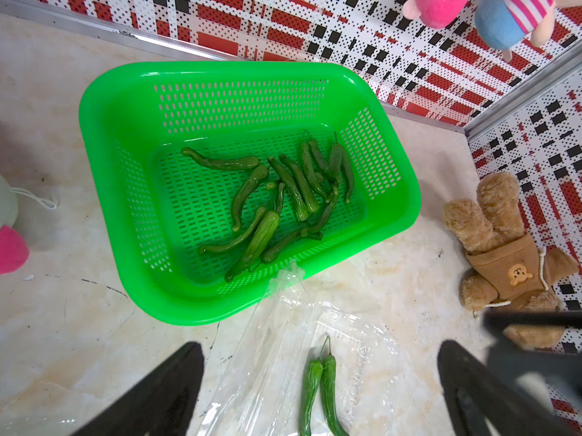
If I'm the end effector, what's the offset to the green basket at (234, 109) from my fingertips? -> 0.122 m to the left / 0.056 m up / 0.317 m forward
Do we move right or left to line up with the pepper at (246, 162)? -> left
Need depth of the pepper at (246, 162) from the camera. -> 0.361 m
